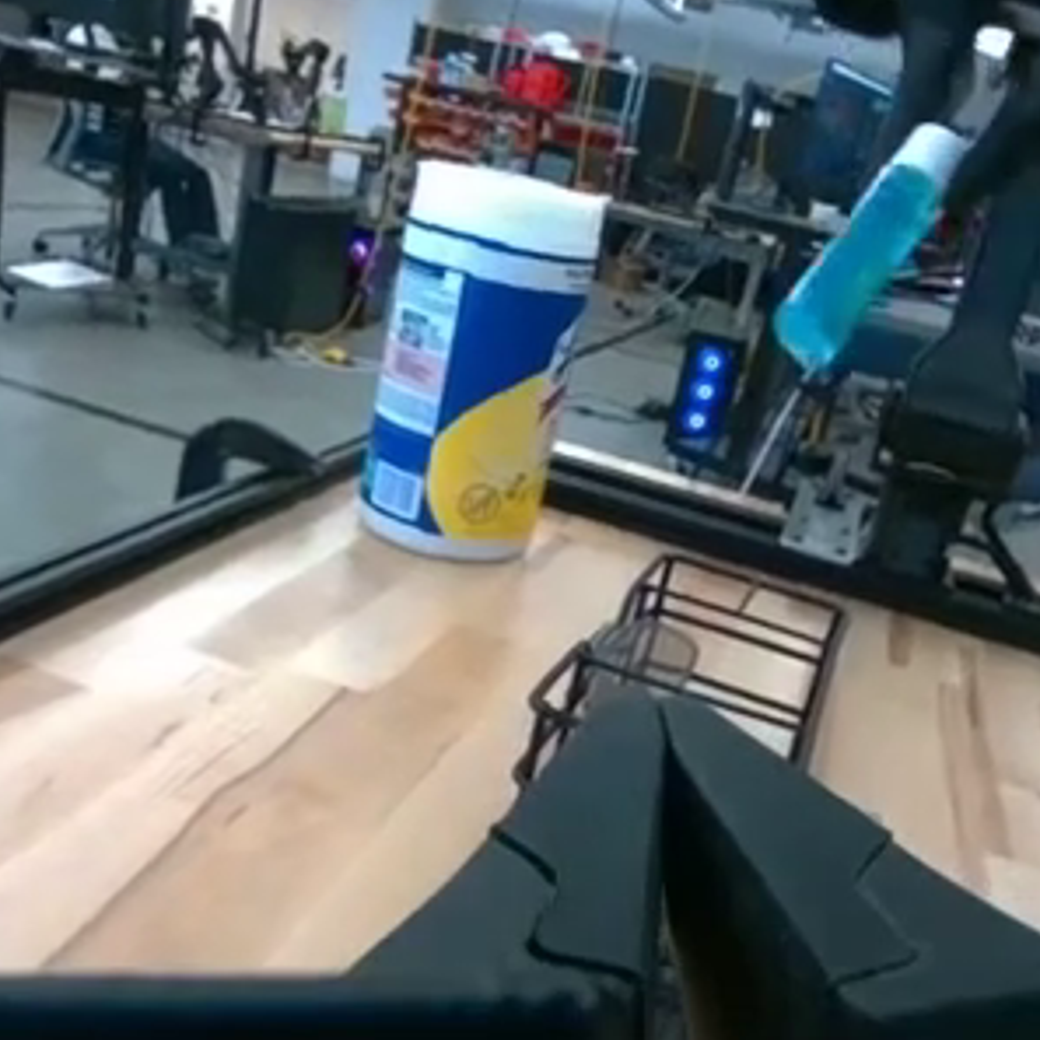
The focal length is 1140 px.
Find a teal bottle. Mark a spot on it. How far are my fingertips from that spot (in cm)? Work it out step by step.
Where the fingertips would meet: at (657, 743), depth: about 11.0 cm
Teal bottle: at (898, 211), depth: about 38.3 cm
Ahead = object depth - fingertip depth = 38.3 - 11.0 = 27.3 cm
Right of the fingertips: about 10.7 cm
Down from the fingertips: about -13.2 cm
Distance = sqrt(ahead^2 + right^2 + down^2) = sqrt(27.3^2 + 10.7^2 + (-13.2)^2) = 32.2 cm
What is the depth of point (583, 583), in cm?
70.0
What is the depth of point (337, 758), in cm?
46.5
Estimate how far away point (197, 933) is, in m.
0.360
